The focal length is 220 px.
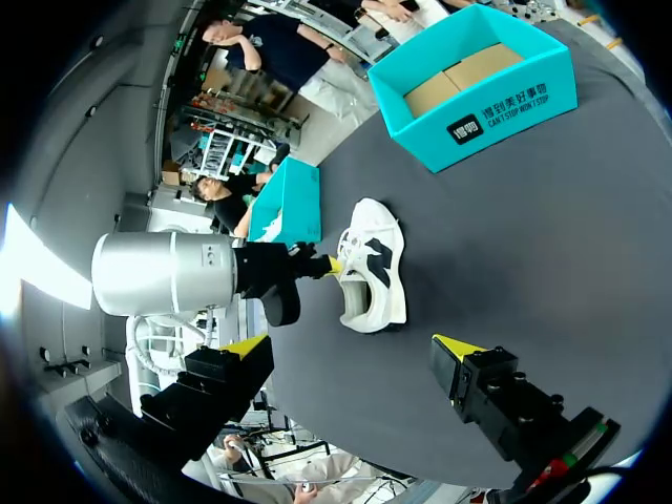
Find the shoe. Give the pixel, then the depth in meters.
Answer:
(373, 268), 0.402 meters

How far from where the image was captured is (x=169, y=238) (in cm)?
18.2

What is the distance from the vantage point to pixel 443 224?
1.252ft

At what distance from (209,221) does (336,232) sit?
187.68 inches

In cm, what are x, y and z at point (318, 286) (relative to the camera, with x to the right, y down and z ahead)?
(-10.2, 8.3, 65.8)

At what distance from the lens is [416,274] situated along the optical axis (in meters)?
0.413

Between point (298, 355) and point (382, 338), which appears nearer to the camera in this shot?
point (382, 338)

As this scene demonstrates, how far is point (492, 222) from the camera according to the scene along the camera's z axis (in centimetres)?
30.9

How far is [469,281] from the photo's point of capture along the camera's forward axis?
32.9 centimetres

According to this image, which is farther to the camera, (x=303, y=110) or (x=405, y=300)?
(x=303, y=110)

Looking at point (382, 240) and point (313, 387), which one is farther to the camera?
point (313, 387)

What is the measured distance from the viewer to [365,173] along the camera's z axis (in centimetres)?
57.0

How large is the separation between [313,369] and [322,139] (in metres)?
2.670

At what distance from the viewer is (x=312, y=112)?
3.007m

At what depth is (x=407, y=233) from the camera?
44.1cm

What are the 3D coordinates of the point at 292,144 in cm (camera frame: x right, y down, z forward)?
(-94.1, -178.7, 303.5)

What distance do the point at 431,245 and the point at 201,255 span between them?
370 millimetres

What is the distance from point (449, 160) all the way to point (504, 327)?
12.30 inches
